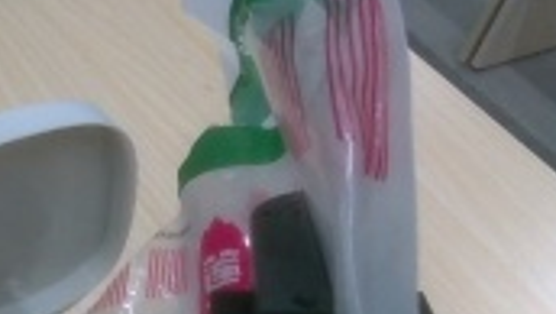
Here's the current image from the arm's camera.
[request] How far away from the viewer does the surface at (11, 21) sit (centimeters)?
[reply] Maybe 48.6 centimeters.
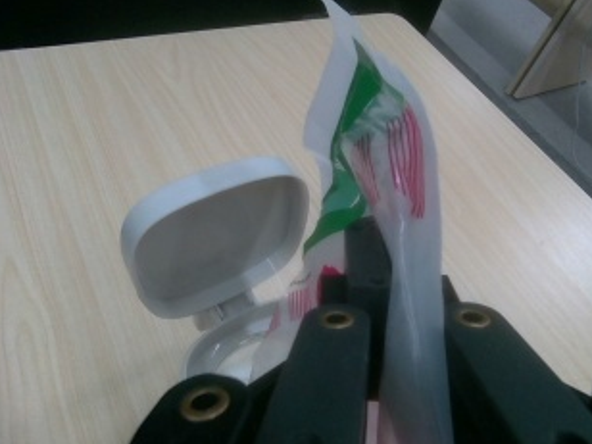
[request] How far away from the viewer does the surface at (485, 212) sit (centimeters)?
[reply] Maybe 40.2 centimeters.
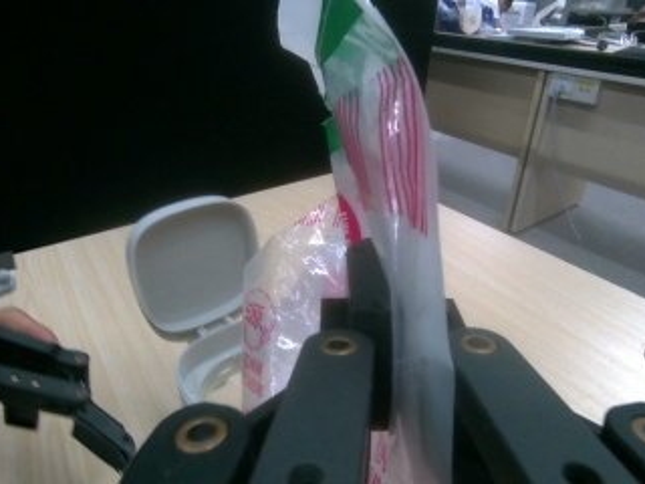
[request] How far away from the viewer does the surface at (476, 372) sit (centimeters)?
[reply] Maybe 6.5 centimeters.
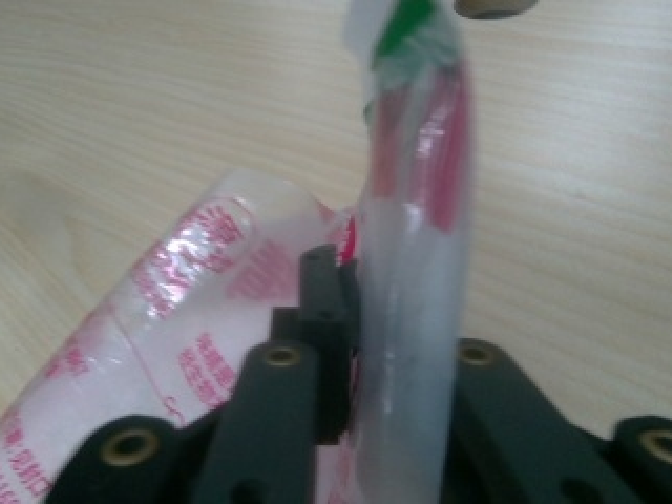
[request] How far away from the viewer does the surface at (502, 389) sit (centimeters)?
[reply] Maybe 6.2 centimeters.
